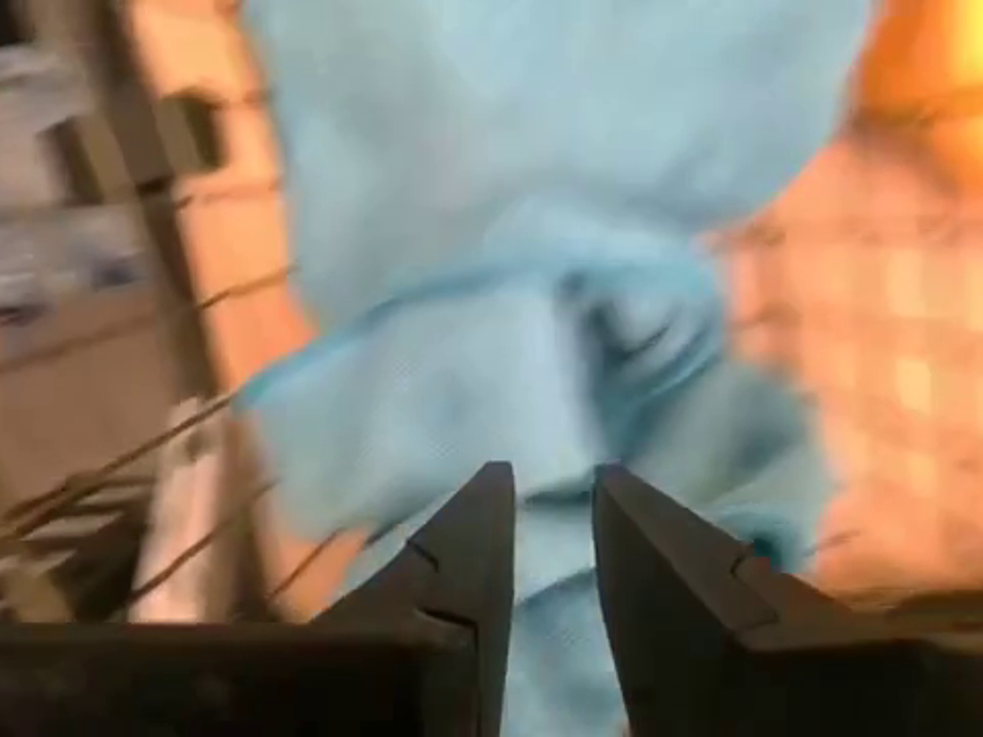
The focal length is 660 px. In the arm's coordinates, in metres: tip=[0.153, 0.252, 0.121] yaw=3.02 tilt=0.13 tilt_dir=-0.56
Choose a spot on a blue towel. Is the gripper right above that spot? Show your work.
Blue towel: pixel (529, 136)
Spot straight below the gripper: (569, 331)
Error right in the picture ≈ -0.015 m
Error up in the picture ≈ 0.060 m
Picture right, in the arm's axes = (cos(yaw), sin(yaw)) = (cos(3.02), sin(3.02)) = (-0.993, 0.121)
Picture up, in the arm's axes = (-sin(yaw), cos(yaw)) = (-0.121, -0.993)
Move = error right * picture right + error up * picture up = -0.015 * (-0.993, 0.121) + 0.060 * (-0.121, -0.993) = (0.008, -0.061) m
Target = tip + move = (0.153, 0.252) + (0.008, -0.061) = (0.161, 0.191) m
Distance to move = sqrt(0.008^2 + (-0.061)^2) = 0.062 m
Lined up (within 0.02 m)? 0.062 >= 0.02, so no
